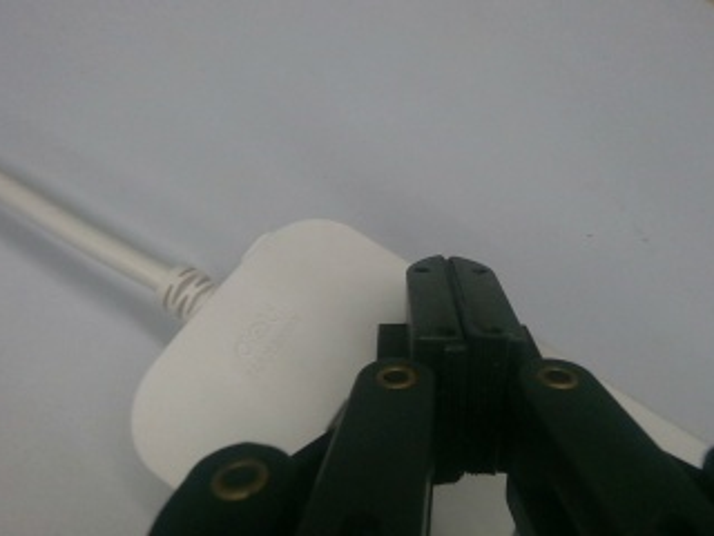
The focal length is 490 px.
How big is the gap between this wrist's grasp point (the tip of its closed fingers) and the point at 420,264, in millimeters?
8

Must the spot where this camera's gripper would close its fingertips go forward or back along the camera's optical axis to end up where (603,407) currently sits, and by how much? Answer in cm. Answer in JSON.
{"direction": "back", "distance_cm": 5.0}

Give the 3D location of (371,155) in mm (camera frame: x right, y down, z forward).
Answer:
(6, -41, 175)

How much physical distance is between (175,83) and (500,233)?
131mm

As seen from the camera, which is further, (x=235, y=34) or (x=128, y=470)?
(x=235, y=34)

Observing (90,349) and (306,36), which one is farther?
(306,36)

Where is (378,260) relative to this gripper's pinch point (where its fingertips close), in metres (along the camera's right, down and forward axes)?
(-0.011, -0.008, 0.012)

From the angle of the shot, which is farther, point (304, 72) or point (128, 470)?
point (304, 72)

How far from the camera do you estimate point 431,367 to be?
0.075 metres

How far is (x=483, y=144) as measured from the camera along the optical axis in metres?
0.179

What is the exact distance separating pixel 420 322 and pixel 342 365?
0.121 feet

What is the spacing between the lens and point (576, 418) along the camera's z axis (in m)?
0.060

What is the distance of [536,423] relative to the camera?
62 mm

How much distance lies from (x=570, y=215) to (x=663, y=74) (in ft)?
0.305

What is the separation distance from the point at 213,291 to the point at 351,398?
0.069m

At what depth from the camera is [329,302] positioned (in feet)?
0.388

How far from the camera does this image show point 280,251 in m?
0.124

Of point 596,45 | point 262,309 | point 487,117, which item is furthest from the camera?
point 596,45

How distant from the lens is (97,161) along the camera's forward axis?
16.8cm

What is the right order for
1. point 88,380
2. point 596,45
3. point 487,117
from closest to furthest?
point 88,380, point 487,117, point 596,45

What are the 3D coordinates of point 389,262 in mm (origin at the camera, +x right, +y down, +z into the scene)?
(8, -1, 123)

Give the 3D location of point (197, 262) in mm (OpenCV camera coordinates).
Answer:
(-49, -2, 154)

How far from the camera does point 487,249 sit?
0.526ft

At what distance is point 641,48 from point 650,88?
2.4 cm

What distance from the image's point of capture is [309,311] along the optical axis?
0.385ft

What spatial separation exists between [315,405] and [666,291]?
12.6 centimetres

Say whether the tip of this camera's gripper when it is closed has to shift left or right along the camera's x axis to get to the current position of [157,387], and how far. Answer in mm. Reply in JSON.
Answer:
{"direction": "left", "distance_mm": 60}
